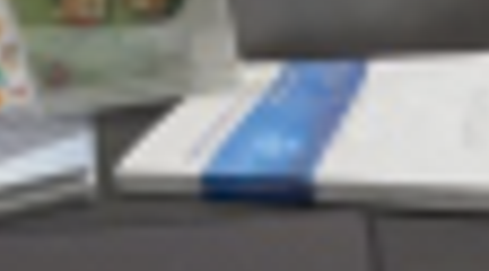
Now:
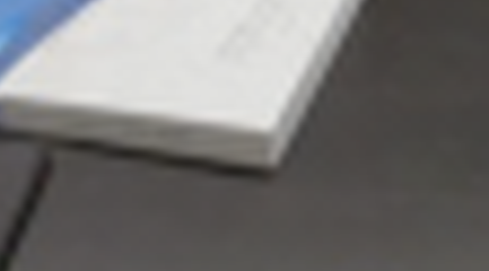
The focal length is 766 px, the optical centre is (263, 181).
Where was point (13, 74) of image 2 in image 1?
[323, 163]
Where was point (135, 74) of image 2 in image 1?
[412, 159]
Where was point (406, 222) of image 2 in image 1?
out of view
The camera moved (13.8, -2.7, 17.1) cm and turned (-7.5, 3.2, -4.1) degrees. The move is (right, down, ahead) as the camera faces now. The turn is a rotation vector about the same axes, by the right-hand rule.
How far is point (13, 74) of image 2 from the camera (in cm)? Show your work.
Same point in image 1: (323, 163)
Lens distortion: too large to triangulate
Depth ≈ 36.1 cm
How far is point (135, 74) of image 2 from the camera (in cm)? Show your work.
Same point in image 1: (412, 159)
Lens distortion: small
With the camera's turn undone = (412, 159) rotated by (7.5, -3.2, 4.1) degrees = (374, 68)
Parallax in x = 374 - 135 = 239 px
Pixels from centre = 374 - 263 = 111 px
Depth = (focal length * move right - pixels from centre * move ahead) / parallax = (766 * 13.8 - 111 * 17.1) / 239 = (10570.8 - 1898.1) / 239 = 8672.7 / 239 = 36.3 cm
